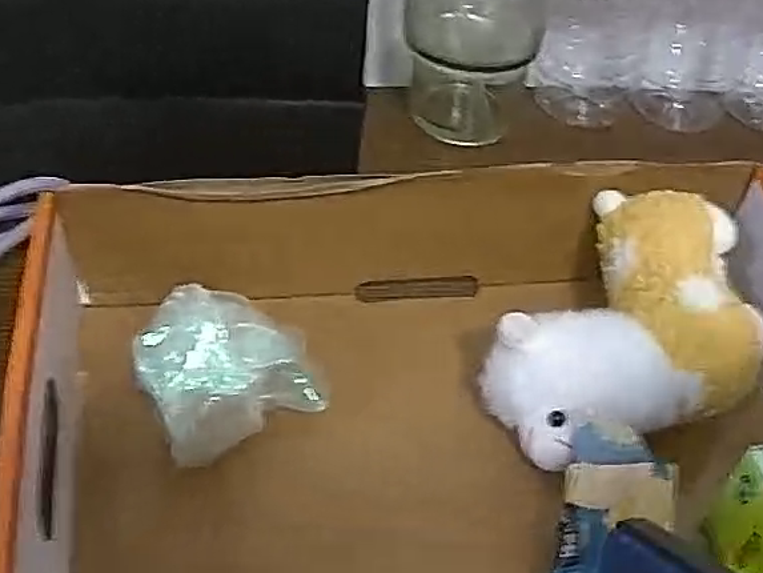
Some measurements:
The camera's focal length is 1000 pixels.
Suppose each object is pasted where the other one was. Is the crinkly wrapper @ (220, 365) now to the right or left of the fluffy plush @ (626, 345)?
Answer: Right.
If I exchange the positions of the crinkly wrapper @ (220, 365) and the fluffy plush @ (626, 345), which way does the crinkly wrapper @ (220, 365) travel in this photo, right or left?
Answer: Right.
